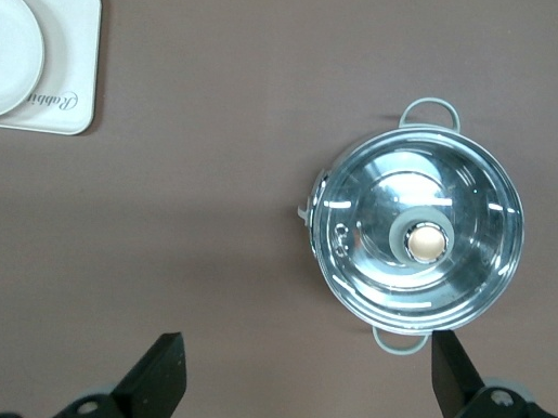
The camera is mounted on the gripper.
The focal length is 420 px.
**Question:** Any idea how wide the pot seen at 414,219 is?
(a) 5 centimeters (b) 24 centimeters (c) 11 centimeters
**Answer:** b

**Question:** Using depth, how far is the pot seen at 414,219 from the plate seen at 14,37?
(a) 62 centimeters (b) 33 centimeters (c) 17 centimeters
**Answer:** a

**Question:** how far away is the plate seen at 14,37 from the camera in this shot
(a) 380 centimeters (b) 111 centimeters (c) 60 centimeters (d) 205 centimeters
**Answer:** c

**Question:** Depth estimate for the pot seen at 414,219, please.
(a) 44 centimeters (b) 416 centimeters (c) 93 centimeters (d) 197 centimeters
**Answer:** a

